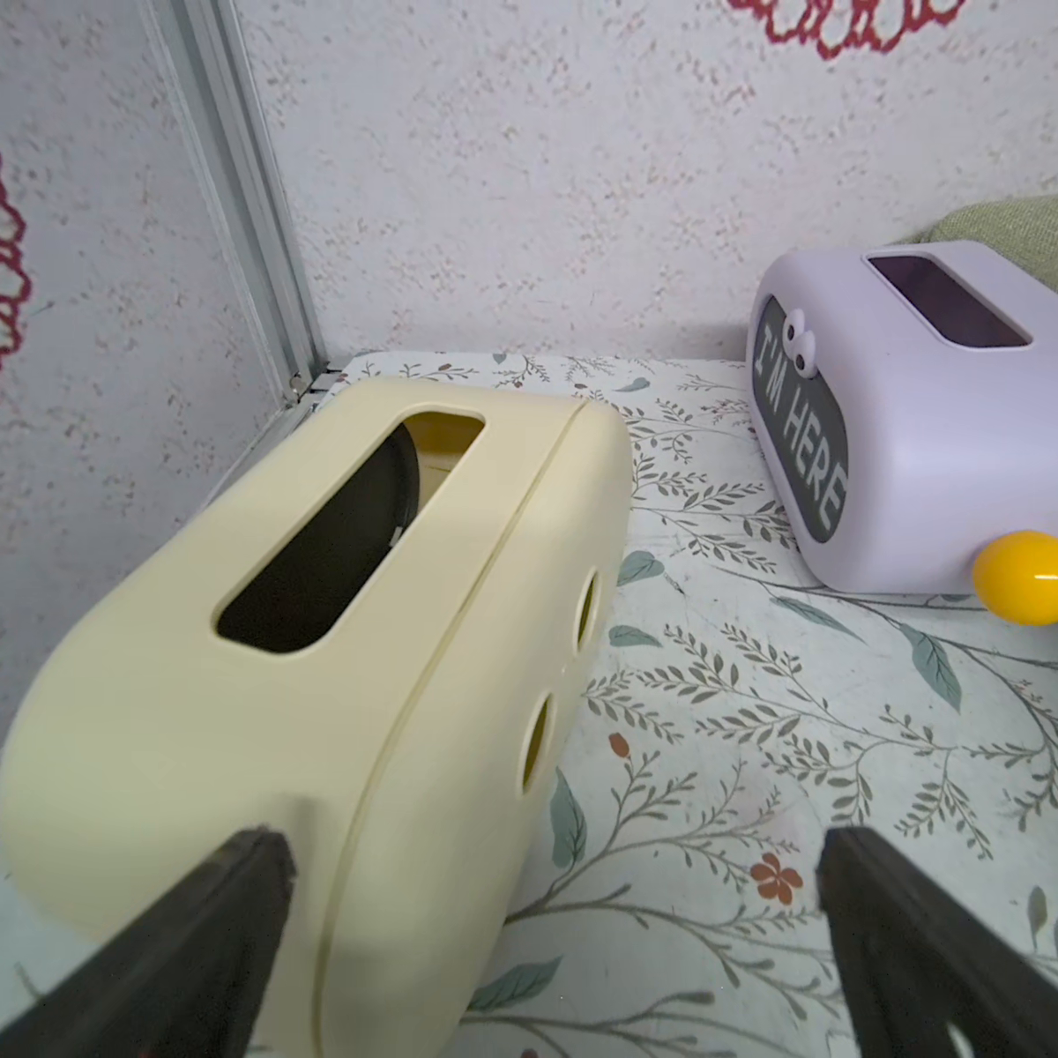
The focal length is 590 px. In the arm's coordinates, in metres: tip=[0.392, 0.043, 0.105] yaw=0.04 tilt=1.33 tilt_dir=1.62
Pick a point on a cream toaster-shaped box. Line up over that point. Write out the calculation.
Cream toaster-shaped box: pixel (324, 677)
Where the gripper would land: (576, 1019)
Gap right in the picture: about -0.048 m
Gap up in the picture: about 0.031 m
Picture right, in the arm's axes = (cos(yaw), sin(yaw)) = (cos(0.04), sin(0.04)) = (0.999, 0.040)
Picture up, in the arm's axes = (-sin(yaw), cos(yaw)) = (-0.040, 0.999)
Move = gap right * picture right + gap up * picture up = -0.048 * (0.999, 0.040) + 0.031 * (-0.040, 0.999) = (-0.049, 0.029) m
Goal = tip + move = (0.392, 0.043) + (-0.049, 0.029) = (0.343, 0.072) m
Distance to move = sqrt((-0.049)^2 + 0.029^2) = 0.057 m
Lined up before moving (within 0.02 m)? 0.057 >= 0.02, so no
